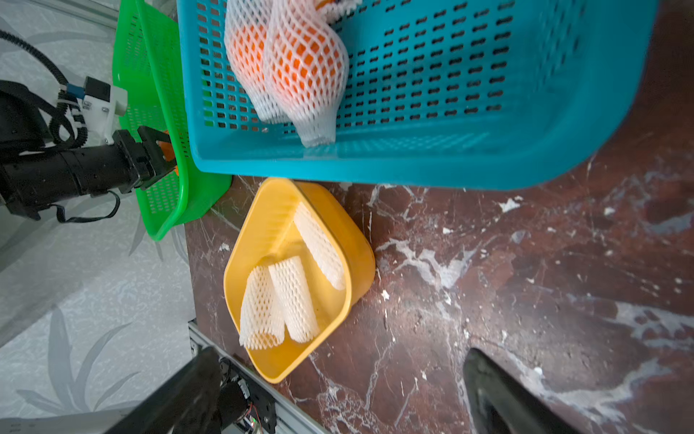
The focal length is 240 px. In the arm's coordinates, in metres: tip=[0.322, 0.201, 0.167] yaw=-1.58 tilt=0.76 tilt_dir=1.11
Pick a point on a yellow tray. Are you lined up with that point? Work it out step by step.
Yellow tray: at (268, 241)
Where the gripper would land if lowered vertically: (458, 258)
Offset right in the image: about -0.251 m
Offset up in the image: about -0.022 m (measured parallel to the ground, though from here the point appears above the landing spot)
Image right, in the arm's axes = (cos(yaw), sin(yaw)) = (cos(-1.58), sin(-1.58)) = (-0.009, -1.000)
Image up, in the arm's axes = (-sin(yaw), cos(yaw)) = (1.000, -0.009)
Move = offset right * image right + offset up * image up = -0.251 * (-0.009, -1.000) + (-0.022) * (1.000, -0.009) = (-0.020, 0.251) m
Target = tip + move = (0.322, 0.201) + (-0.020, 0.251) = (0.302, 0.452) m
Distance to move = sqrt((-0.020)^2 + 0.251^2) = 0.252 m
Lined up (within 0.02 m)? 0.252 >= 0.02, so no
